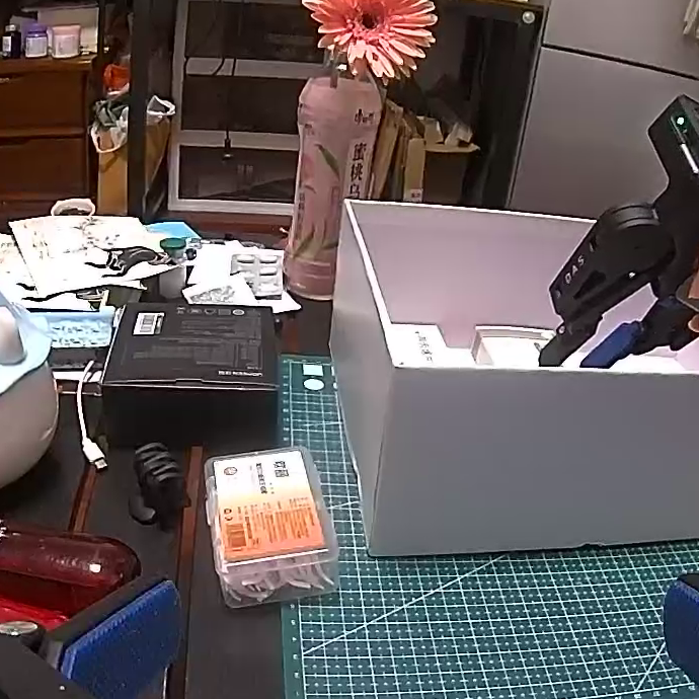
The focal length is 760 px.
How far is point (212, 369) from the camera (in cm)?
40.7
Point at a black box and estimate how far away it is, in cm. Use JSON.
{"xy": [193, 365], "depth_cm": 40.7}
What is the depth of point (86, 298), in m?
0.474
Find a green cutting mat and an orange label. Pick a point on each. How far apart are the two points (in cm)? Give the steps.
Green cutting mat: pixel (478, 630), depth ≈ 33.7 cm
Orange label: pixel (270, 524), depth ≈ 33.3 cm
Difference in the image plane ≈ 10.7 cm
Depth difference = 33.7 - 33.3 = 0.4 cm
Distance = √(difference in the image plane² + depth difference²) = √(10.7² + 0.4²) = 10.7 cm
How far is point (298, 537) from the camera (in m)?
0.326
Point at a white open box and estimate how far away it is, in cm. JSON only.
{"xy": [589, 456], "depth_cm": 35.5}
